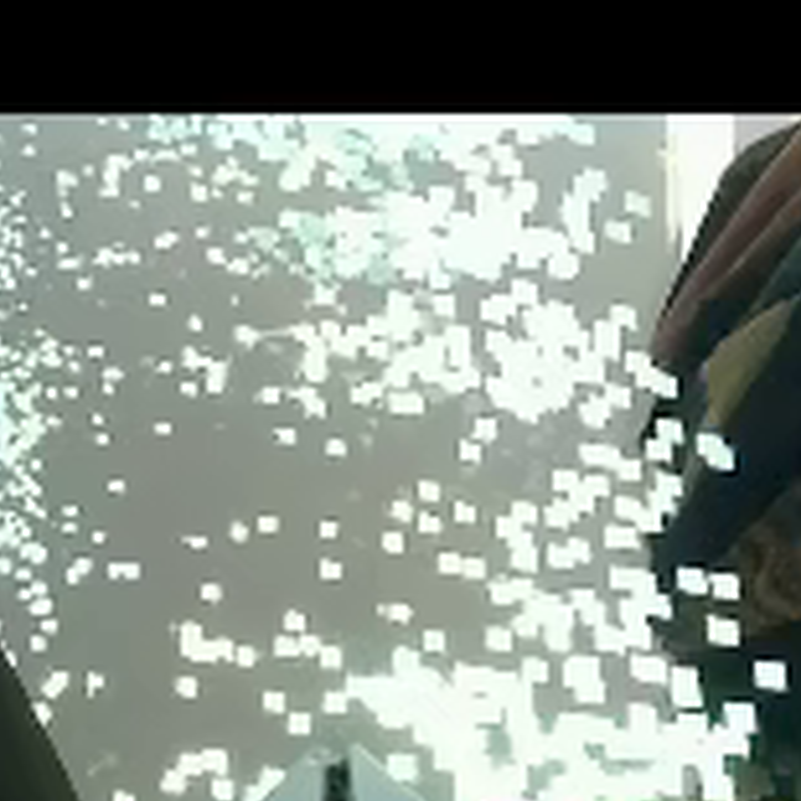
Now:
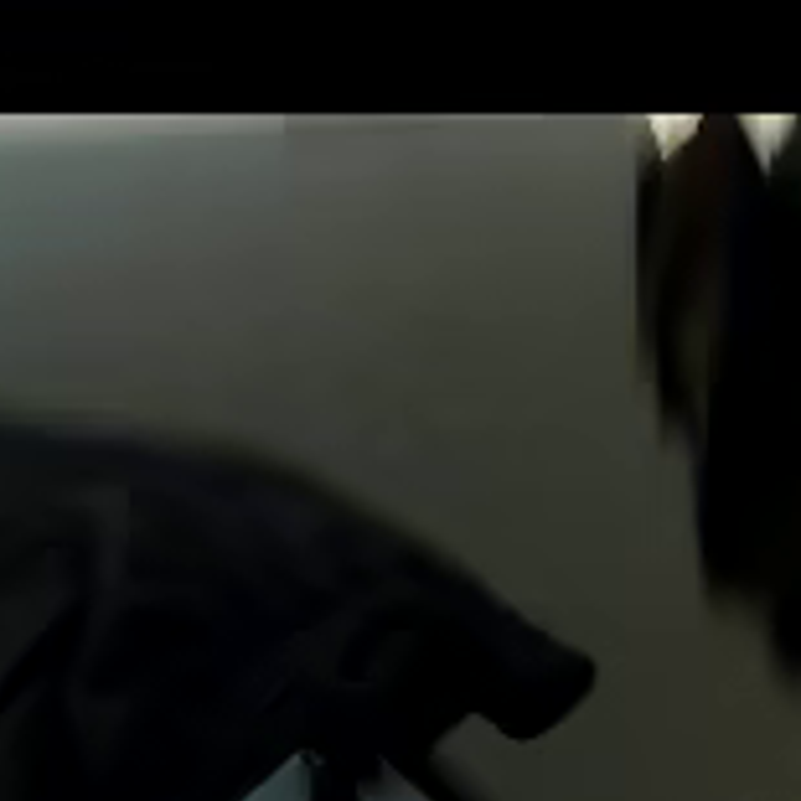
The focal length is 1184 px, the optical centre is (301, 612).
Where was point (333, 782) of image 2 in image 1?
on the gripper
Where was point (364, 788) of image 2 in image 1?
on the gripper
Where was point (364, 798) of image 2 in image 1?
on the gripper
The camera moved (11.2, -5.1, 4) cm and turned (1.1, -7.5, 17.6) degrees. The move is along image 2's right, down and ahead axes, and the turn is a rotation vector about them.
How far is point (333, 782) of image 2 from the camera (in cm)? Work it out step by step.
Same point in image 1: it moves with the camera, so can't triangulate
Estimated depth ≈ 15.1 cm
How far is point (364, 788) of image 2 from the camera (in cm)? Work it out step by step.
Same point in image 1: it moves with the camera, so can't triangulate
Estimated depth ≈ 14.9 cm
